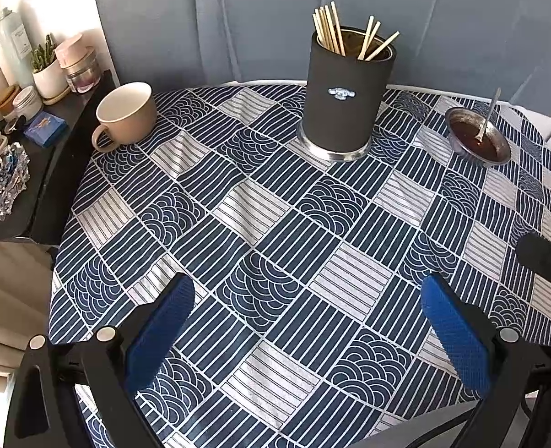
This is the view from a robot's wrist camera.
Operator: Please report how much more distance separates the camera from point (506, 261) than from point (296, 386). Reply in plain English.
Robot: Depth-wise, point (506, 261) exceeds point (296, 386) by 5.7cm.
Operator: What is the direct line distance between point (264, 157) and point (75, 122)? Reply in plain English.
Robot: The real-world distance between point (264, 157) and point (75, 122) is approximately 31.8cm.
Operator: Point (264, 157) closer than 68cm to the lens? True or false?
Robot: true
